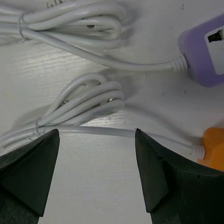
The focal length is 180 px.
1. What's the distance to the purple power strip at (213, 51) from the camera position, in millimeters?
143mm
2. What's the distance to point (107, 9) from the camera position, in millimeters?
140mm
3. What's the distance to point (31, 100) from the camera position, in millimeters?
223mm
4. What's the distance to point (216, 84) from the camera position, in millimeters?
151mm
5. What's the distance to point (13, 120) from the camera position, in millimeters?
238mm
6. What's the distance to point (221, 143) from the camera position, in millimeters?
168mm
